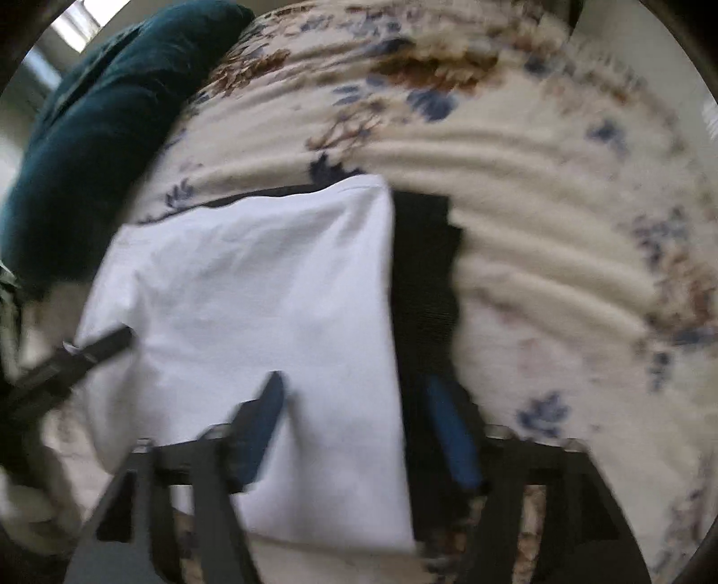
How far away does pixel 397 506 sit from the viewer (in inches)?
2.98

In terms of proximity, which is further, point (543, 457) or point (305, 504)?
point (305, 504)

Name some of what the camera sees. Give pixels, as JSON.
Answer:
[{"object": "white garment", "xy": [269, 288]}]

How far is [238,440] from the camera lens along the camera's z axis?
6.5 cm

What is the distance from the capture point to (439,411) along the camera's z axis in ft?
0.255

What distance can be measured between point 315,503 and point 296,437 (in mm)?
29

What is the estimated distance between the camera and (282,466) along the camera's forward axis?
93mm

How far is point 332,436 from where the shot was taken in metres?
0.093

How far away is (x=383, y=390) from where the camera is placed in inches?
3.50

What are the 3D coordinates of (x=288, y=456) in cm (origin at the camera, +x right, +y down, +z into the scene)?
(-2.9, 6.1, 9.4)

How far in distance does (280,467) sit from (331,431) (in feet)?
0.091

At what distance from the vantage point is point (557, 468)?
0.047 meters

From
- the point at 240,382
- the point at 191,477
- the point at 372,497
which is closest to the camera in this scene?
the point at 191,477

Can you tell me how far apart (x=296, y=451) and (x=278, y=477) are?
14mm

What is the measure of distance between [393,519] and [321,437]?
0.138 ft

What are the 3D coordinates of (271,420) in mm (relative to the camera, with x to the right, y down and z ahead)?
(-30, 40, 83)

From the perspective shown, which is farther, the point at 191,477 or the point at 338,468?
the point at 338,468

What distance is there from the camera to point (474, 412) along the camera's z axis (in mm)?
72
